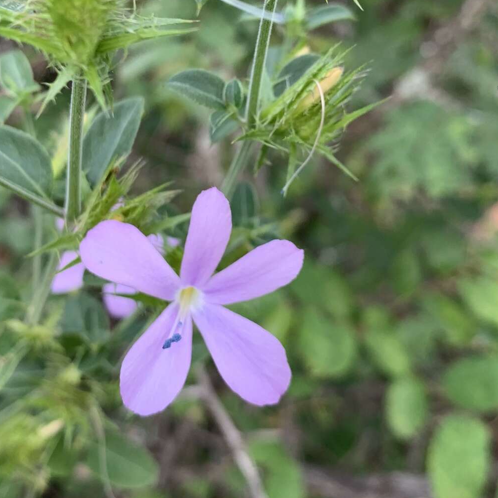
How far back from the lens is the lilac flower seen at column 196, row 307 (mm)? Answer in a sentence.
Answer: I'd say 171 mm.
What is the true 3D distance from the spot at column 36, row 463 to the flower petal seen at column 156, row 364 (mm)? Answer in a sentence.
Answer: The distance is about 84 mm.
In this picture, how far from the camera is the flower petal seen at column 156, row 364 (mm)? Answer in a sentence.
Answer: The flower petal seen at column 156, row 364 sits about 160 mm away.
